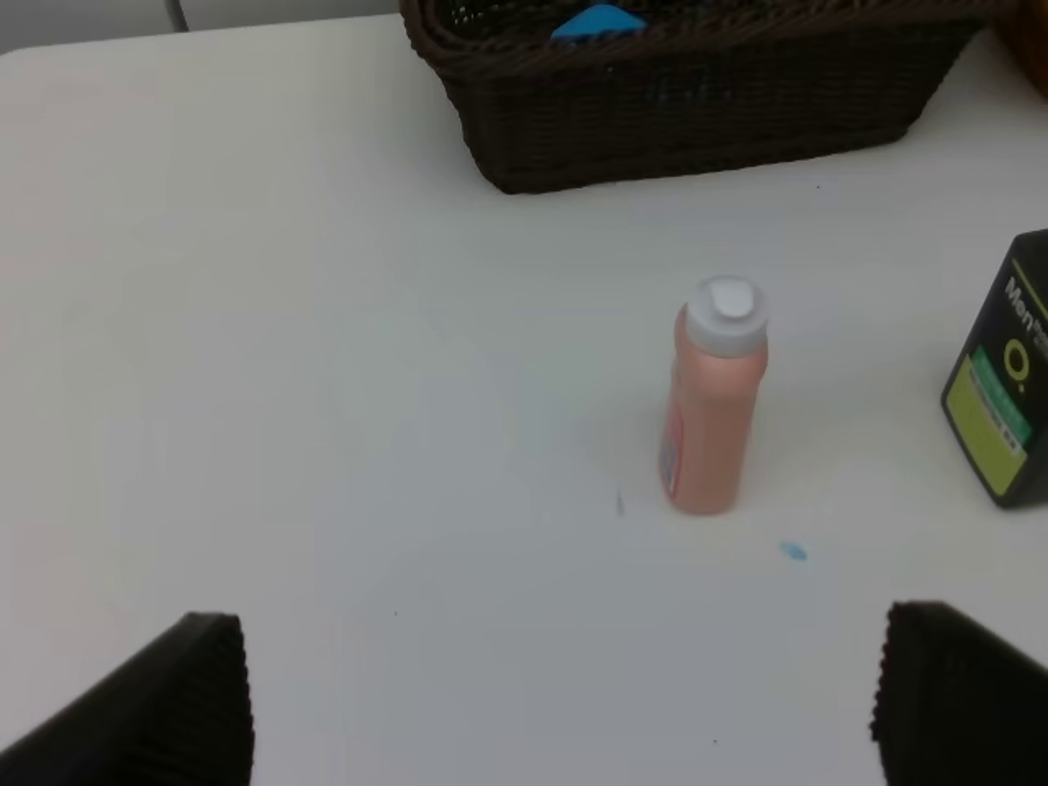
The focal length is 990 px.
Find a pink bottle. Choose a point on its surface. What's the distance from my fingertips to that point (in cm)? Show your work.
Where the fingertips would meet: at (560, 641), depth ≈ 12.4 cm
Pink bottle: at (718, 418), depth ≈ 36.5 cm
Forward = object depth − fingertip depth = 36.5 − 12.4 = 24.1 cm
Right of the fingertips ≈ 6.5 cm
Down from the fingertips ≈ -2.3 cm
Total distance = √(forward² + right² + down²) = √(24.1² + 6.5² + (-2.3)²) = 25.1 cm
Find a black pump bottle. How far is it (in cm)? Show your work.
Position in the image: (1009, 395)
Edge pixels: (994, 280), (994, 501)
Apparent size = 501 − 280 = 221 px
True size ≈ 9.3 cm
Depth = focal length × true size / apparent size = 990 × 9.3 / 221 = 41.7 cm
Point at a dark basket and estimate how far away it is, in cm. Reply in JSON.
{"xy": [703, 117], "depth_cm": 53.2}
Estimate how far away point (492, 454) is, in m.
0.448
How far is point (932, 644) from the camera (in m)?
0.107
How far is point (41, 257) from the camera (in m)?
0.546
